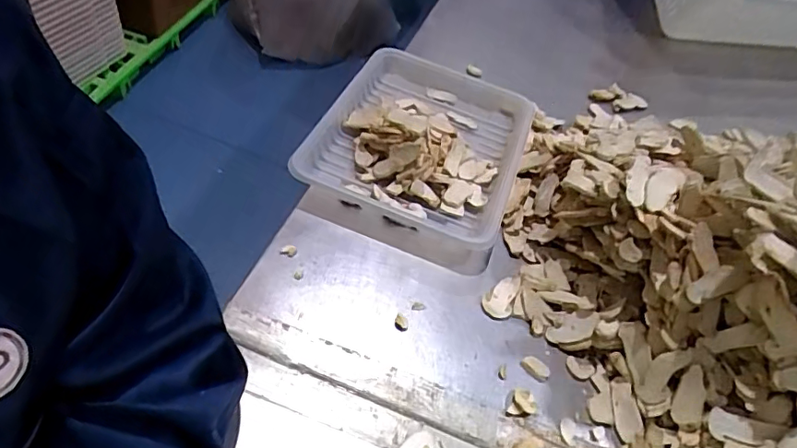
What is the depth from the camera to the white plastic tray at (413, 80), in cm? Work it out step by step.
Edges: (290, 156), (499, 232)
Actual size across the view ≈ 24.0 cm
Size in the image = √((499 - 290)² + (232 - 156)²) = 222 px
Focal length ≈ 530 px
Depth = focal length · actual size / size in the image = 530 · 24.0 / 222 = 57.3 cm
